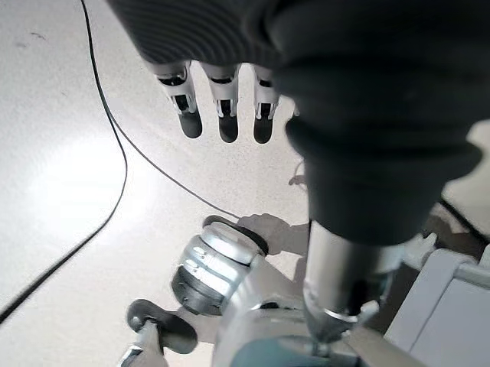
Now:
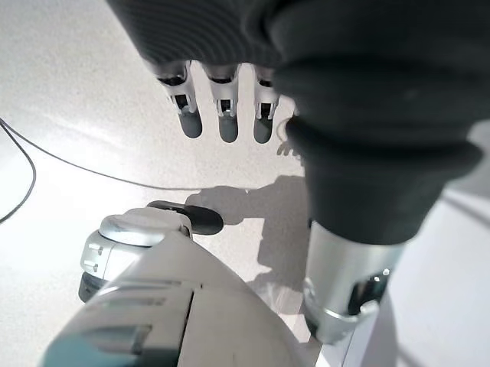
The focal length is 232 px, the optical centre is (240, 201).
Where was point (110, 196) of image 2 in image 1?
[176, 199]
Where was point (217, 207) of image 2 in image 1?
[265, 235]
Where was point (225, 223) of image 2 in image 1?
[269, 252]
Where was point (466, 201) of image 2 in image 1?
out of view
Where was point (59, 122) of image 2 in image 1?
[155, 127]
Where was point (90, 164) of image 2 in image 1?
[169, 167]
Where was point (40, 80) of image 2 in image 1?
[151, 90]
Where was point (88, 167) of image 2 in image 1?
[166, 170]
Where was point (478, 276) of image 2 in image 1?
out of view
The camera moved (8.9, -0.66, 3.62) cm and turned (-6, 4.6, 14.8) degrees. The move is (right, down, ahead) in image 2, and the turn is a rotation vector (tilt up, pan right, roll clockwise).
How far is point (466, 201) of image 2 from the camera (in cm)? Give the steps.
In image 1: out of view, so can't triangulate
Depth ≈ 40.0 cm
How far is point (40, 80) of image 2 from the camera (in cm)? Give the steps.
In image 1: (151, 90)
Lens distortion: too large to triangulate
Depth ≈ 52.2 cm
